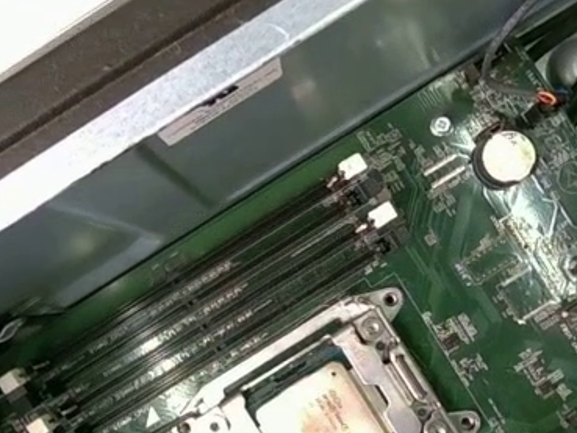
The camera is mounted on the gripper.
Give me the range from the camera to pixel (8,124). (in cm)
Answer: 9 cm
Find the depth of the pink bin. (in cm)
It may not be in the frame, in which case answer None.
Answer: None
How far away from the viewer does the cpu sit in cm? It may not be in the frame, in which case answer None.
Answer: 22 cm
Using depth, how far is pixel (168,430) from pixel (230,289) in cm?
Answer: 6 cm
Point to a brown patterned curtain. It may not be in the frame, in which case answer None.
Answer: None
